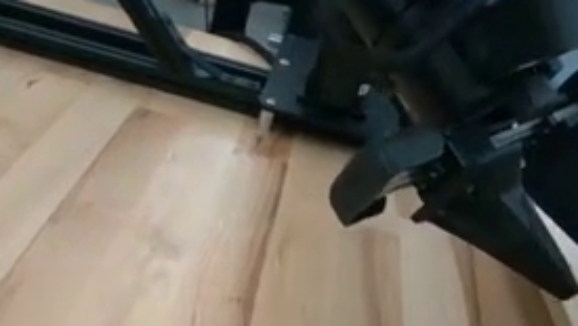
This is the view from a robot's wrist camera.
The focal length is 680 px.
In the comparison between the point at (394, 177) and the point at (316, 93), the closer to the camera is the point at (394, 177).
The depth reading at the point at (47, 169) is 463mm.
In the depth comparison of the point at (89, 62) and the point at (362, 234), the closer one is the point at (362, 234).
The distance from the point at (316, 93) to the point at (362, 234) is 168mm.
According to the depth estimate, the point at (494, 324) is 449mm from the camera.
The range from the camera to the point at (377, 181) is 301mm.
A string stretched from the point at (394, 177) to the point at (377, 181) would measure 10mm.
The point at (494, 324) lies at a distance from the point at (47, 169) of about 319mm.
